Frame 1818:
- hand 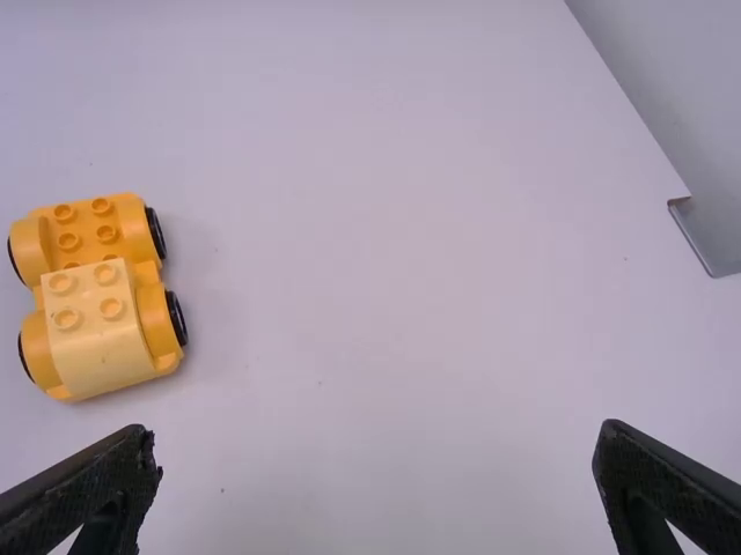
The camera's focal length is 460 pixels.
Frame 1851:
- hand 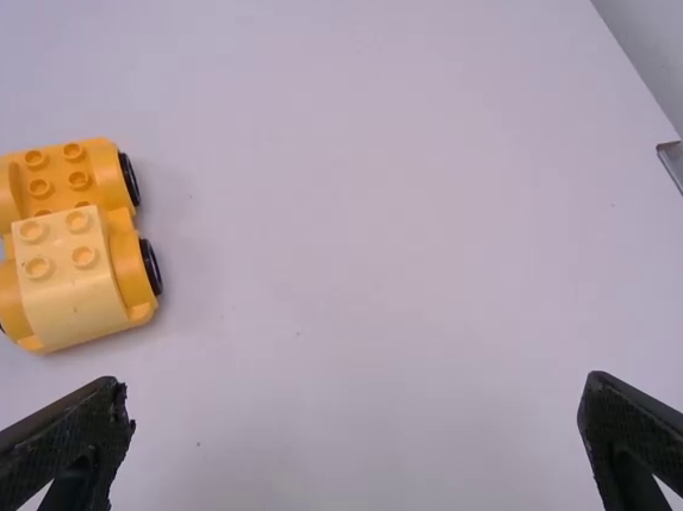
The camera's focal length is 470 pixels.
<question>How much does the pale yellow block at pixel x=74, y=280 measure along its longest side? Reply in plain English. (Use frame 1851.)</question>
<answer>I'd say 52 mm.</answer>
